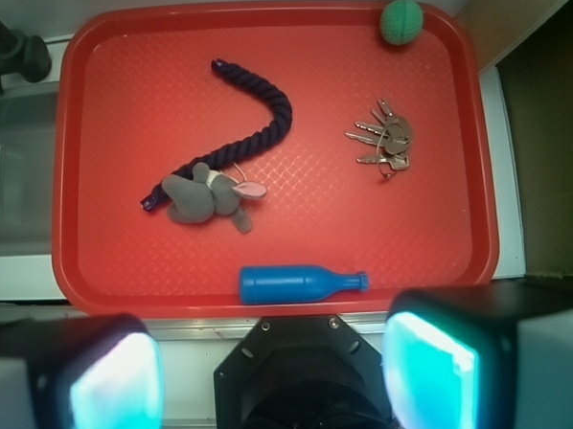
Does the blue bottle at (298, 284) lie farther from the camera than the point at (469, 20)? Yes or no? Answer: no
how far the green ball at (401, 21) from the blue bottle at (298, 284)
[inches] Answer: 10.4in or so.
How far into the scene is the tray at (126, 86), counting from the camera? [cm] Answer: Somewhere near 30.4cm.
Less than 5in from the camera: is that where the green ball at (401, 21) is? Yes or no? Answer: no
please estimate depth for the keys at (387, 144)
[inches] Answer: That's 12.2in.
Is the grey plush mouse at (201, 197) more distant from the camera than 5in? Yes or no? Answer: yes
